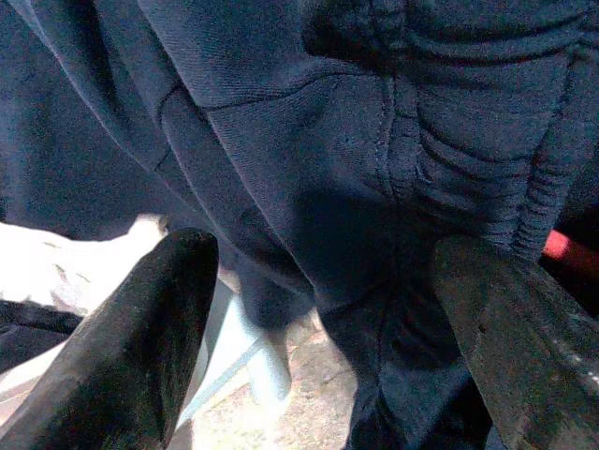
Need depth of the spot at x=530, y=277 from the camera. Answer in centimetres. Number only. 6.9
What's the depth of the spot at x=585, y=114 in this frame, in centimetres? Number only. 7.5
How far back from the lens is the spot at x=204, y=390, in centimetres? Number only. 54.6
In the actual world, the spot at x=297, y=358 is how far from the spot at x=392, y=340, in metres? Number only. 0.748
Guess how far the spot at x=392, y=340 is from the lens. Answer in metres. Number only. 0.153
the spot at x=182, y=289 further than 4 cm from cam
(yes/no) Yes.
